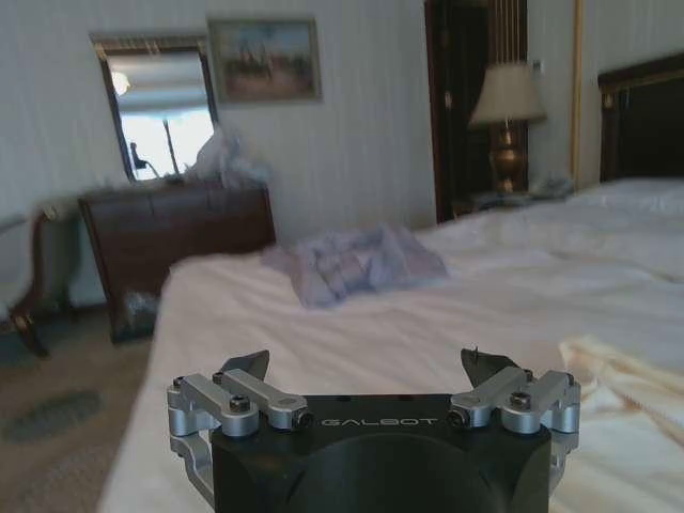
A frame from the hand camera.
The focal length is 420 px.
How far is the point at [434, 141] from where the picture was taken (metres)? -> 3.654
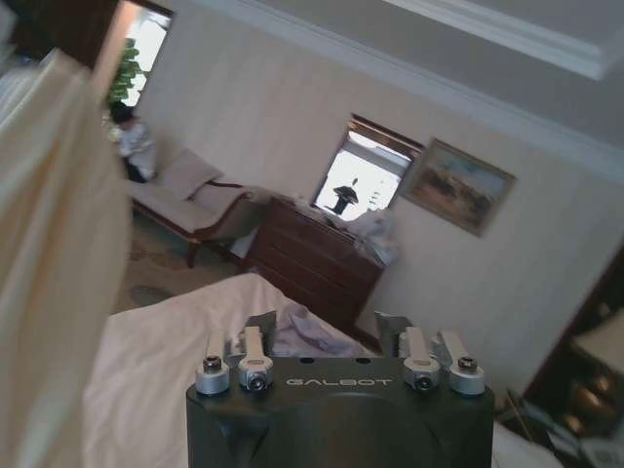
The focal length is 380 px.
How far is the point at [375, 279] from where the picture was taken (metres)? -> 3.155
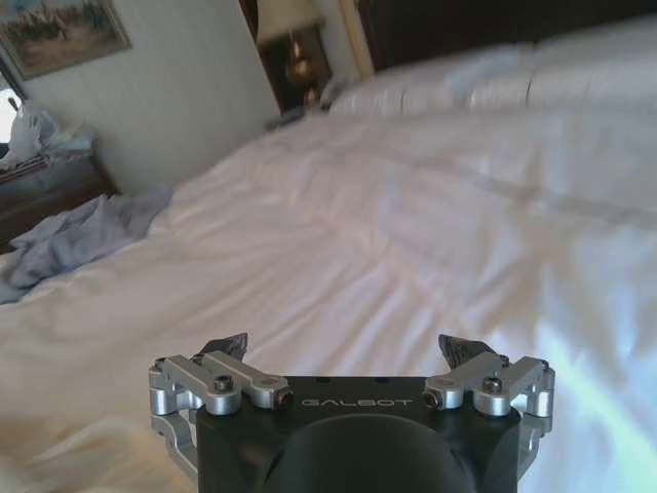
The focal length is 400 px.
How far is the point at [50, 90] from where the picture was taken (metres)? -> 2.945
